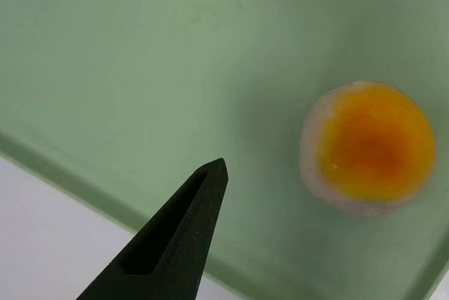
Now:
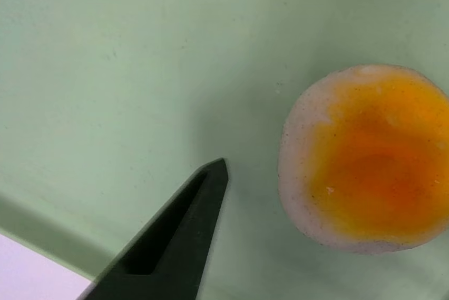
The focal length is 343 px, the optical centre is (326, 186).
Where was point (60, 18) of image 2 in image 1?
[147, 58]
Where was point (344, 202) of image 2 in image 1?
[344, 171]
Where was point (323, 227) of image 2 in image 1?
[329, 191]
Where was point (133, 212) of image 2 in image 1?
hidden
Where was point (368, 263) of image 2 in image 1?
[365, 233]
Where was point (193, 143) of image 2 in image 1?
[234, 143]
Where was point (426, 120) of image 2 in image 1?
[397, 114]
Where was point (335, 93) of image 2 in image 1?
[337, 98]
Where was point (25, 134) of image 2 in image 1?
[112, 139]
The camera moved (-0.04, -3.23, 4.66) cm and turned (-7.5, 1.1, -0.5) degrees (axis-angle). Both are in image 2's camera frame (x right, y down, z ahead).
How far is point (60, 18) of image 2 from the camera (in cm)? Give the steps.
Same point in image 1: (147, 58)
Lens distortion: small
Without the rotation = (147, 58) rotated by (7.5, -1.1, 0.5) degrees = (129, 0)
Parallax in x = 129 - 60 = 69 px
Pixels from centre = 129 - 326 = -197 px
Depth = (focal length * move right - pixels from centre * move ahead) / parallax = (343 * (-0.04) - (-197) * 4.66) / 69 = (-13.72 - (-918.02)) / 69 = 904.3 / 69 = 13.1 cm
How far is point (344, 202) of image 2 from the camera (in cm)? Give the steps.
Same point in image 1: (344, 171)
Lens distortion: small
Without the rotation = (344, 171) rotated by (7.5, -1.1, 0.5) degrees = (338, 126)
Parallax in y = 126 - 202 = -76 px
Pixels from centre = 126 - 186 = -60 px
Depth = (focal length * move down - pixels from centre * move ahead) / parallax = (343 * (-3.23) - (-60) * 4.66) / (-76) = (-1107.89 - (-279.6)) / (-76) = -828.29 / (-76) = 10.9 cm
